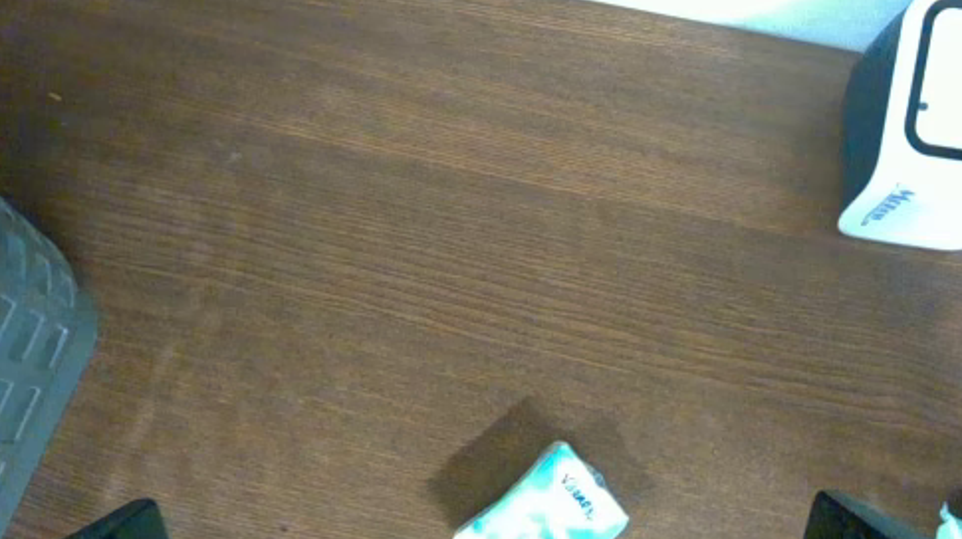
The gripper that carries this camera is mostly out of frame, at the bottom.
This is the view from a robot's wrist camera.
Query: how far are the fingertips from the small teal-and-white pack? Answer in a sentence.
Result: Measured from the fingertips, the small teal-and-white pack is 23.6 centimeters away.
